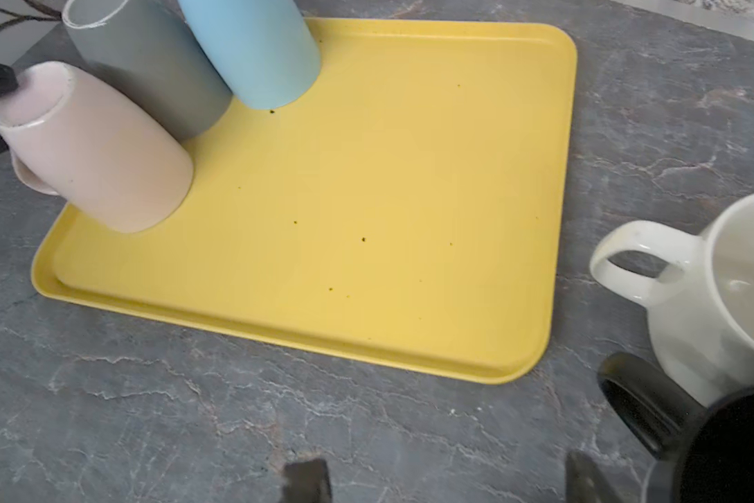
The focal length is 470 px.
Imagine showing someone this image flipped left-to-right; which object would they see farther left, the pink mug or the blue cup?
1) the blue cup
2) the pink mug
1)
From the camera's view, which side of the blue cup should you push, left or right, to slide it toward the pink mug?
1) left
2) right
2)
